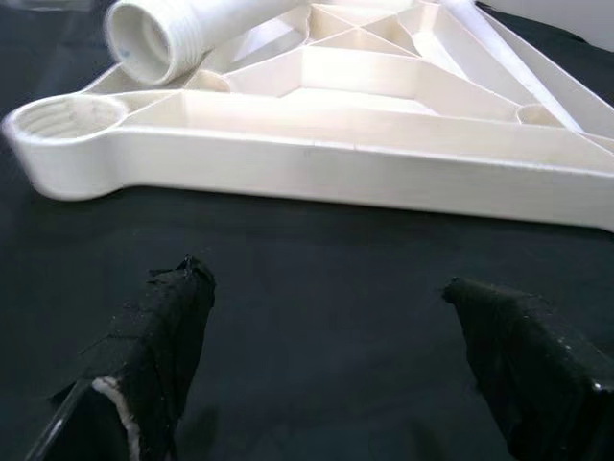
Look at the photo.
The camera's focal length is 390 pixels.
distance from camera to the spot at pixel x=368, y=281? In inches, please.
6.6
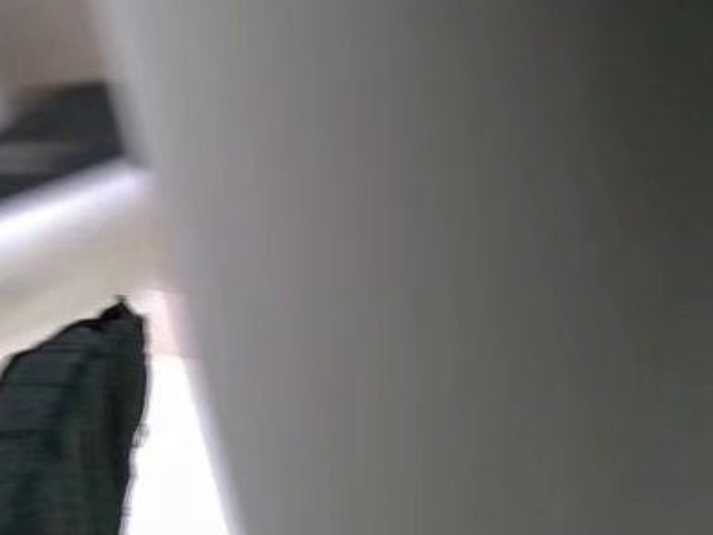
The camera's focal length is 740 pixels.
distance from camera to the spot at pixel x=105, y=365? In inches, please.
3.3
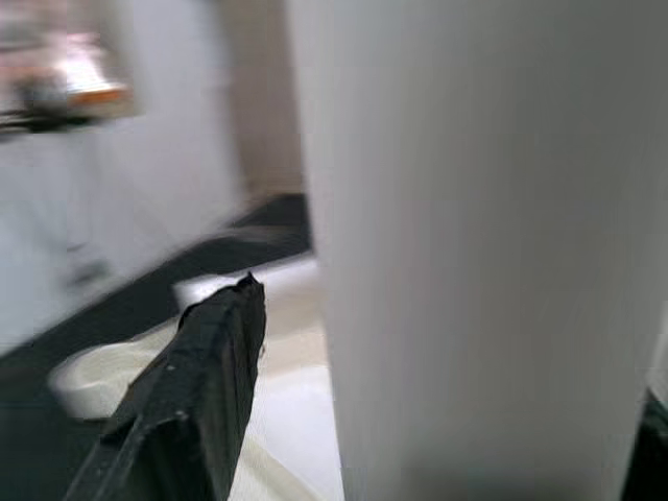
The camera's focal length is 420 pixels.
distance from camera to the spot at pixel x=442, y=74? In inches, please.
1.5
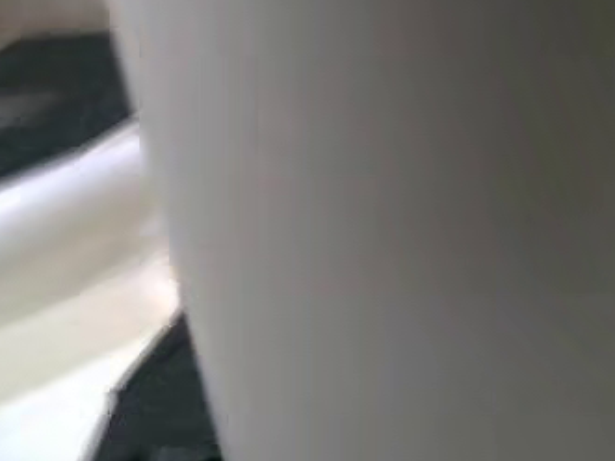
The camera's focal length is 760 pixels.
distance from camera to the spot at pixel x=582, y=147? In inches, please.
1.6
